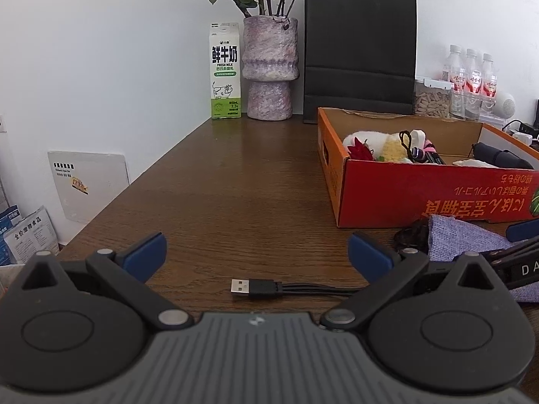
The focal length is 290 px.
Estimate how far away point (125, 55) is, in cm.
76.6
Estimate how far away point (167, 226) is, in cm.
27.2
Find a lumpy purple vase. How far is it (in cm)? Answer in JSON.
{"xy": [269, 69], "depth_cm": 60.5}
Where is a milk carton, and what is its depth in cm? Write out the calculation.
Pixel: (224, 71)
Endpoints: (210, 71), (240, 70)
Size in the image = sqrt((240 - 210)^2 + (71 - 70)^2) = 30 px
True size: about 7.1 cm
Depth = focal length * true size / size in the image = 290 * 7.1 / 30 = 68.6 cm
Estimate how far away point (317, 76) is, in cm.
60.4
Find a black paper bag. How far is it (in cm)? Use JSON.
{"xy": [361, 49], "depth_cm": 56.7}
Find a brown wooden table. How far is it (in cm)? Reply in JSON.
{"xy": [221, 183], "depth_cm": 36.2}
